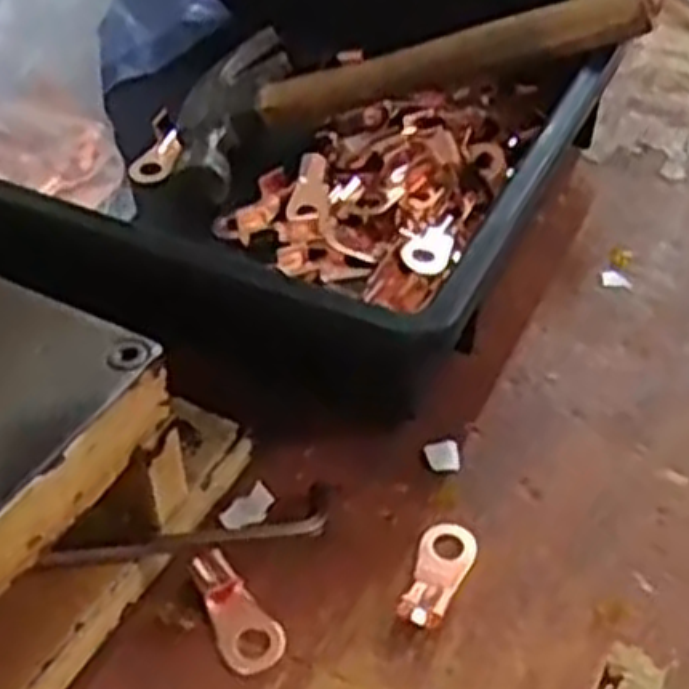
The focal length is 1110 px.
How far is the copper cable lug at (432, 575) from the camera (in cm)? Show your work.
Opposite edges: (460, 524), (410, 623)
Real span ≈ 3.6 cm
Span in the image = sqrt((460 - 410)^2 + (623 - 524)^2) = 111 px
Depth = focal length * real span / span in the image = 1110 * 3.6 / 111 = 36.0 cm
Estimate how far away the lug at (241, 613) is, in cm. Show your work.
Opposite edges: (189, 561), (273, 666)
Real span ≈ 4.2 cm
Span in the image = sqrt((273 - 189)^2 + (666 - 561)^2) = 134 px
Depth = focal length * real span / span in the image = 1110 * 4.2 / 134 = 34.8 cm
